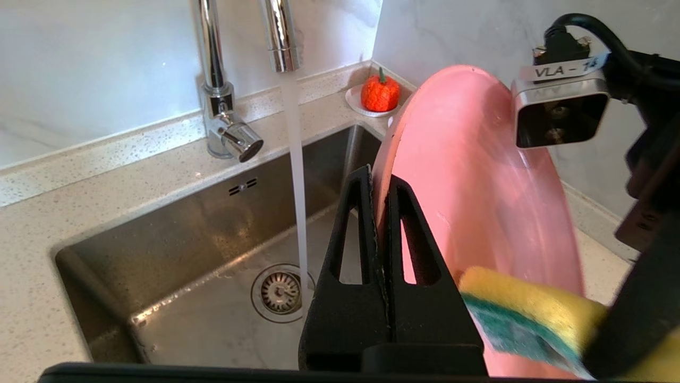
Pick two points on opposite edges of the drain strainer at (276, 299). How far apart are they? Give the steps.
Actual size: about 11.4 cm
Opposite edges: (275, 265), (277, 322)
Size in pixels = sqrt((277 - 275)^2 + (322 - 265)^2) = 57 px
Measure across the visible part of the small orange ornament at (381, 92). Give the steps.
Actual size: about 7.6 cm
Opposite edges: (366, 108), (394, 80)
Size in pixels = sqrt((394 - 366)^2 + (108 - 80)^2) = 40 px
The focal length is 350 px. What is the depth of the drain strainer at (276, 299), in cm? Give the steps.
Depth = focal length * actual size / size in pixels = 350 * 11.4 / 57 = 70.0 cm
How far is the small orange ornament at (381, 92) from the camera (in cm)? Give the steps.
Depth = focal length * actual size / size in pixels = 350 * 7.6 / 40 = 66.5 cm
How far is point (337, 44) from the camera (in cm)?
66.6
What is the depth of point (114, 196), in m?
0.477
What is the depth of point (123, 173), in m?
0.504
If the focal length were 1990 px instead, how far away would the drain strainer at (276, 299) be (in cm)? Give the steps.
Depth = focal length * actual size / size in pixels = 1990 * 11.4 / 57 = 398.0 cm
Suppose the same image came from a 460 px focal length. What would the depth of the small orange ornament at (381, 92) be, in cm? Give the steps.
Depth = focal length * actual size / size in pixels = 460 * 7.6 / 40 = 87.4 cm
